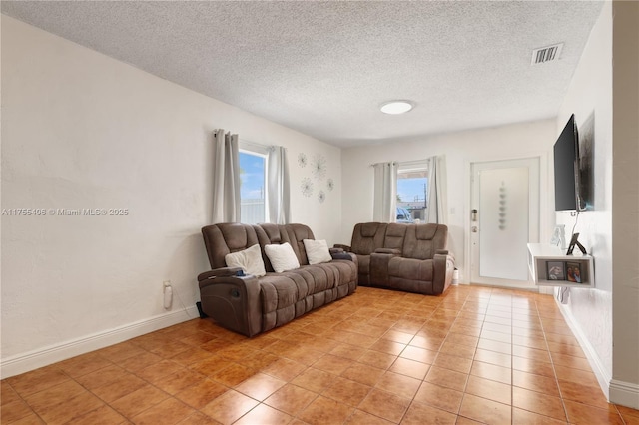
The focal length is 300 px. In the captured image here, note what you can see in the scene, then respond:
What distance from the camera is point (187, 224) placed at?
328cm

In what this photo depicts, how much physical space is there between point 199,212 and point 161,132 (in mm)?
930

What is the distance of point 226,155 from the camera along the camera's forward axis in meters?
3.61

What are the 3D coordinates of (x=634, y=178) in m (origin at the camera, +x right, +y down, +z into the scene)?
(1.82, -0.20, 1.71)

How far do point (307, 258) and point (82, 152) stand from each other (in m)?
2.81

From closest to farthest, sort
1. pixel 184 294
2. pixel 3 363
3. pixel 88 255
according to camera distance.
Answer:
pixel 3 363
pixel 88 255
pixel 184 294

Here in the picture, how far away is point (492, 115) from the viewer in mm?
4102

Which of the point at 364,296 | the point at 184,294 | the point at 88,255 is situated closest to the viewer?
the point at 88,255

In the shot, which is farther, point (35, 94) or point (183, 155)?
point (183, 155)

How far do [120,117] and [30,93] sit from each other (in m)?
0.61

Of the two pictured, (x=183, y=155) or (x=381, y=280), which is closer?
(x=183, y=155)

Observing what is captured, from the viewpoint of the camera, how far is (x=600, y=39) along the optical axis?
6.66 feet

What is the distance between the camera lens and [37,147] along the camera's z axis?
224 centimetres

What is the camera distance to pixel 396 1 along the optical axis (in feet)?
6.31

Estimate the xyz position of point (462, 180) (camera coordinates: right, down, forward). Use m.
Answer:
(2.38, -0.54, 4.91)

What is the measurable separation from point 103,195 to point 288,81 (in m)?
2.06

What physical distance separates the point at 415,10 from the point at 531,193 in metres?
3.64

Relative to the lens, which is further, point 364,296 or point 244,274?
point 364,296

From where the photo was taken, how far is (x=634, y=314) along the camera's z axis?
5.58ft

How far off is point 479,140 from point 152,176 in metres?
4.74

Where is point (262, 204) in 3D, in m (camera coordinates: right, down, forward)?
(-0.85, -0.13, 4.40)

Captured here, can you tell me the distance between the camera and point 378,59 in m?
2.64

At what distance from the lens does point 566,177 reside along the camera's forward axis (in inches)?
100
